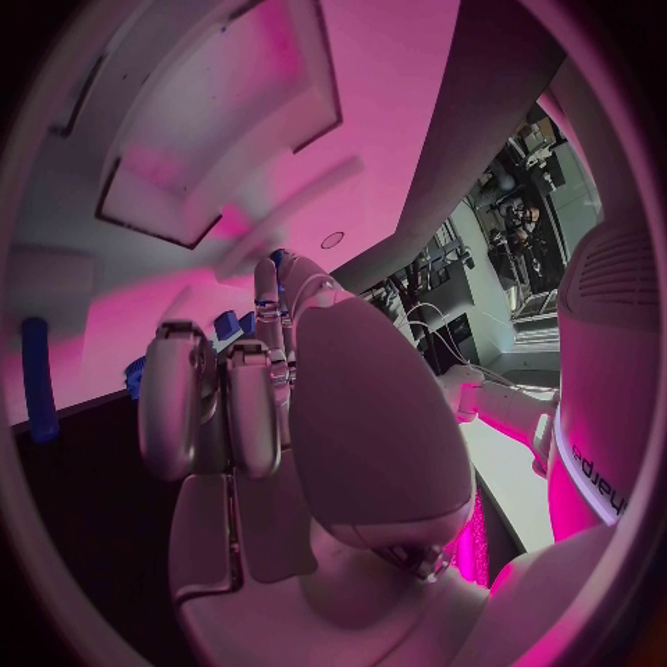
Estimate how far from the lens the surface at (273, 167) is.
6.9 cm.
Estimate how far from the lens the surface at (229, 266) is.
11.2 cm.
Estimate how far from the lens the surface at (359, 153) is.
8.7 cm.
Estimate how far from the lens the surface at (284, 191) is.
8.6 cm.
